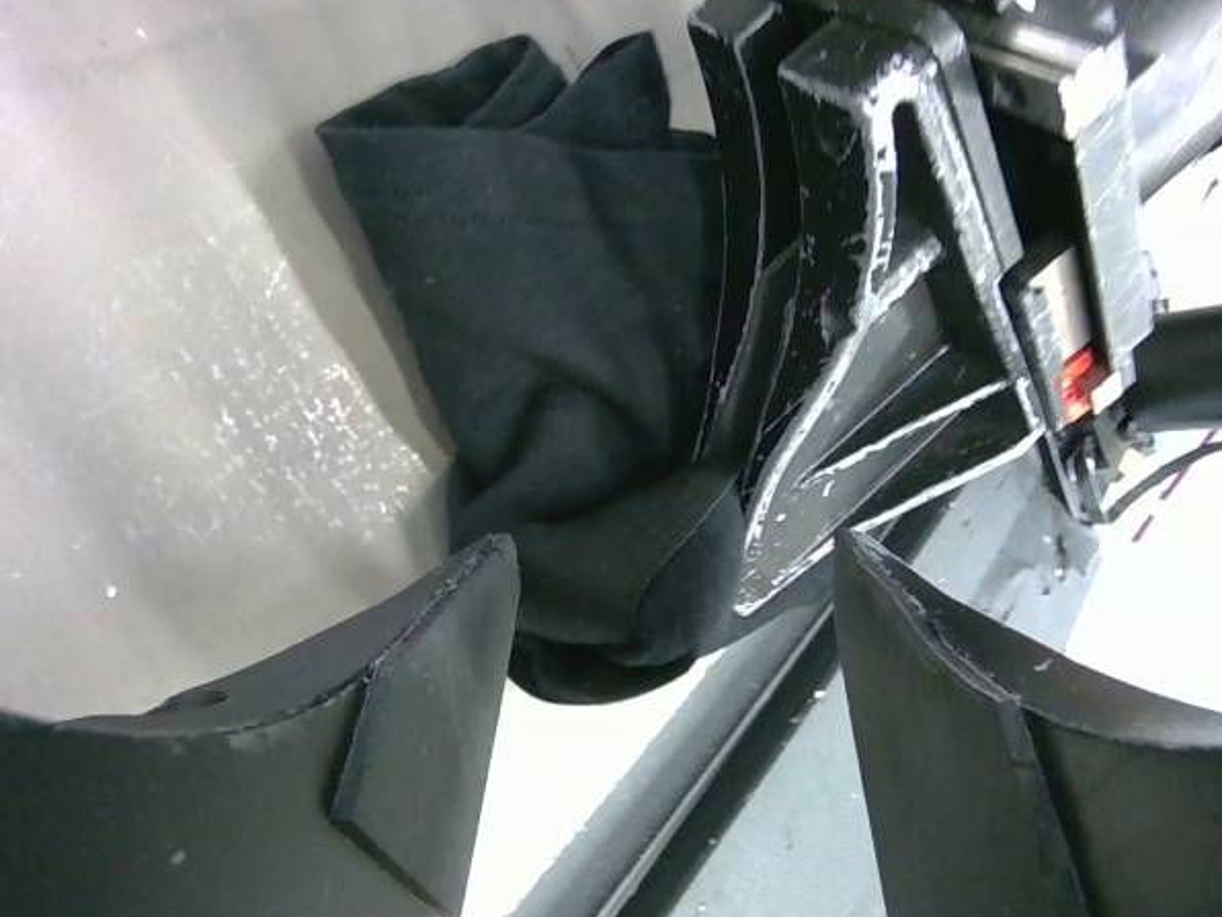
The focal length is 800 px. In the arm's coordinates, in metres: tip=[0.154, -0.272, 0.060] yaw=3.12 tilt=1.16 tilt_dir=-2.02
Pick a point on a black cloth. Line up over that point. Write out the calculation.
Black cloth: at (536, 210)
Where the gripper would land: (638, 551)
Offset right in the picture: about -0.019 m
Offset up in the picture: about 0.067 m
Picture right, in the arm's axes = (cos(yaw), sin(yaw)) = (cos(3.12), sin(3.12)) = (-1.000, 0.022)
Picture up, in the arm's axes = (-sin(yaw), cos(yaw)) = (-0.022, -1.000)
Move = offset right * picture right + offset up * picture up = -0.019 * (-1.000, 0.022) + 0.067 * (-0.022, -1.000) = (0.018, -0.067) m
New position = tip + move = (0.154, -0.272) + (0.018, -0.067) = (0.172, -0.339) m
Distance to move = sqrt(0.018^2 + (-0.067)^2) = 0.069 m
Lined up already (within 0.02 m)? 0.069 >= 0.02, so no
